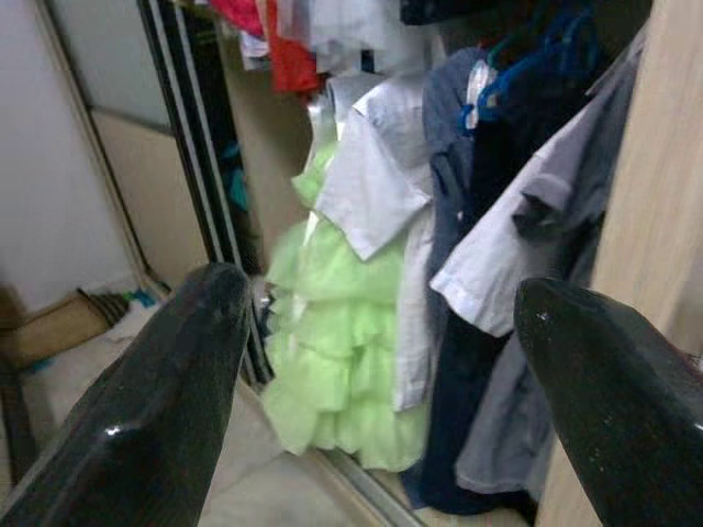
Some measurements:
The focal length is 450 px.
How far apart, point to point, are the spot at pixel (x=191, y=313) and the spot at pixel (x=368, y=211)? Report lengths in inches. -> 21 in
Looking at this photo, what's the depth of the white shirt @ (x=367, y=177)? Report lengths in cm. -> 58 cm
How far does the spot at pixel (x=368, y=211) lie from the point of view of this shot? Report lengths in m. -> 0.59 m
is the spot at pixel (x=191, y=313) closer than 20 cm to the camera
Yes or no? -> yes
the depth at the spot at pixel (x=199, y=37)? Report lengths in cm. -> 75 cm
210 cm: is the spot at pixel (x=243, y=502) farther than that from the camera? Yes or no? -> no
